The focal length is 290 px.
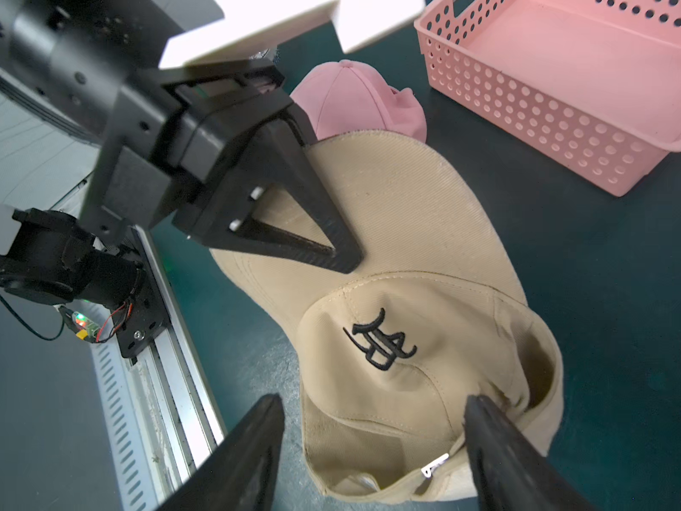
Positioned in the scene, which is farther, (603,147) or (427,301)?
(603,147)

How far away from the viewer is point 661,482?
192 millimetres

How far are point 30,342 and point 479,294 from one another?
0.663 m

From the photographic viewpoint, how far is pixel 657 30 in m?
0.299

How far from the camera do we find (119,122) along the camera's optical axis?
0.093 metres

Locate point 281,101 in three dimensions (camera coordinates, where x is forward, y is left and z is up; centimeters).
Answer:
(13.1, 2.6, 6.5)

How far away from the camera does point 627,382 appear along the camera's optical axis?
217 millimetres

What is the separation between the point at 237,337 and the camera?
0.370 metres

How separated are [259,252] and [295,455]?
23.5 centimetres

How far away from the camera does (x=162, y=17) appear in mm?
116

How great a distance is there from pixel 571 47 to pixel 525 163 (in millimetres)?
180

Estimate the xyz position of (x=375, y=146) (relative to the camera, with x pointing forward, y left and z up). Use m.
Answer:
(0.132, -0.017, 0.047)

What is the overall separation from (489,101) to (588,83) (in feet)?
0.400

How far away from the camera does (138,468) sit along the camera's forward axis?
35.0 centimetres

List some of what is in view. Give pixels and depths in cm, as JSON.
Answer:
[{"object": "cap", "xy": [414, 221], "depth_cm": 14.6}]

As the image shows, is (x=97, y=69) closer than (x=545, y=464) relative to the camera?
No

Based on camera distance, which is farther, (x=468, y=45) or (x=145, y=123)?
(x=468, y=45)

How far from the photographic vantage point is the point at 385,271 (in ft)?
0.539
